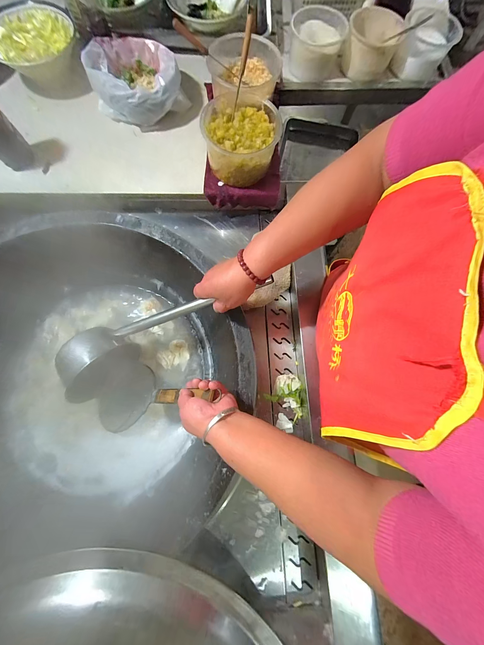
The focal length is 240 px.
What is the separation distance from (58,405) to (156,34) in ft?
2.953

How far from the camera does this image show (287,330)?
0.525 metres

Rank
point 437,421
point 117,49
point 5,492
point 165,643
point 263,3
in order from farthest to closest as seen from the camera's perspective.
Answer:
point 263,3
point 117,49
point 5,492
point 165,643
point 437,421

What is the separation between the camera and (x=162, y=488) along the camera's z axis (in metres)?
0.481

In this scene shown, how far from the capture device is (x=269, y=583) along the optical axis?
0.411 metres

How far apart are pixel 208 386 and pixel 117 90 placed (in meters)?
0.610

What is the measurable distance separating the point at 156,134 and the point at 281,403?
66.4 centimetres

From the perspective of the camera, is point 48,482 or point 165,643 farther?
point 48,482

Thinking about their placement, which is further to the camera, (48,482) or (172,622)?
(48,482)

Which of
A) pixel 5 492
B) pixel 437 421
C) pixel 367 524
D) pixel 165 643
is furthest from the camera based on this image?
pixel 5 492

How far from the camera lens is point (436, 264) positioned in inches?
6.91

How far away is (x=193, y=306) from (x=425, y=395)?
349mm

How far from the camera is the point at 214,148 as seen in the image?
45.8 cm

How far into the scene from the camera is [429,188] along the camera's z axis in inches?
7.24

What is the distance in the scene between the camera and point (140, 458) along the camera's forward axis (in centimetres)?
51.7

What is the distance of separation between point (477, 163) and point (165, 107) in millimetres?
602

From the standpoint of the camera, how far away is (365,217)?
0.314 metres

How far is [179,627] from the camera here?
33.3 centimetres

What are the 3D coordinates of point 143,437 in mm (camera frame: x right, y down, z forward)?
(-216, 254, 531)

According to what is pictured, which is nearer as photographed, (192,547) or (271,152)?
(192,547)

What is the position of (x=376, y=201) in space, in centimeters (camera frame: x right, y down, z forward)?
(16.6, -15.0, 29.8)

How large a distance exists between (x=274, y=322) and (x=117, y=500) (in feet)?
1.589

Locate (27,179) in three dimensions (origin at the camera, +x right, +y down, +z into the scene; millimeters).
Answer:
(-462, -308, 517)
